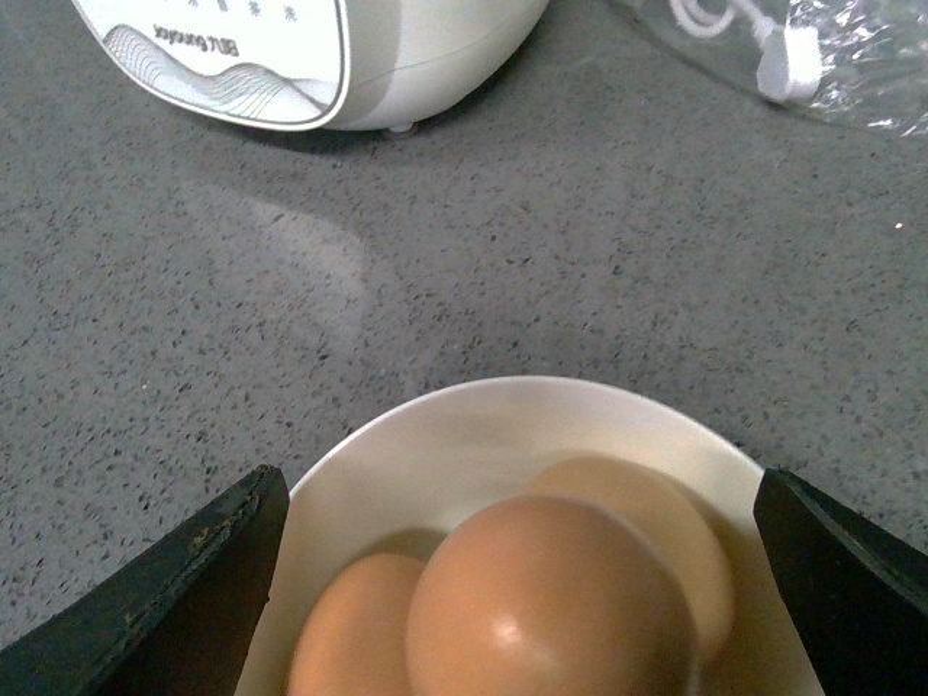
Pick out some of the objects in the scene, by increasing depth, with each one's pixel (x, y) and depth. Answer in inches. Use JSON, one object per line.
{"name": "brown egg", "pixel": [531, 595], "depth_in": 2.9}
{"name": "brown egg", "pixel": [351, 643], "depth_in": 4.2}
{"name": "brown egg", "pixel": [648, 499], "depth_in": 4.7}
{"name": "white bowl", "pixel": [406, 477], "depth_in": 5.3}
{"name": "white kitchen appliance", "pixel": [264, 64], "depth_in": 9.0}
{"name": "clear plastic bag", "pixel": [863, 63], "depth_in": 10.2}
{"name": "white cable", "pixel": [790, 67], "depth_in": 10.5}

